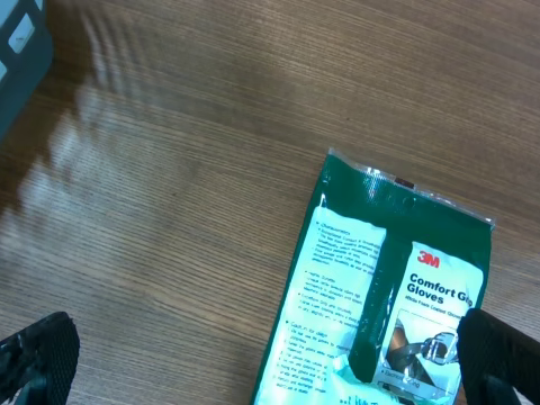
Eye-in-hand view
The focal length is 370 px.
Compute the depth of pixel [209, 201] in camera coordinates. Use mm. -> 252 mm
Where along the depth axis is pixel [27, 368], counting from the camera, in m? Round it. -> 0.07 m
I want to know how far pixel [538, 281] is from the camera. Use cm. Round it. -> 27 cm
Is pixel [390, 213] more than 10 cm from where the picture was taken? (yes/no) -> Yes
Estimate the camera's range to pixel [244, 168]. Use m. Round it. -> 0.26 m
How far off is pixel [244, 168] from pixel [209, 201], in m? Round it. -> 0.03 m
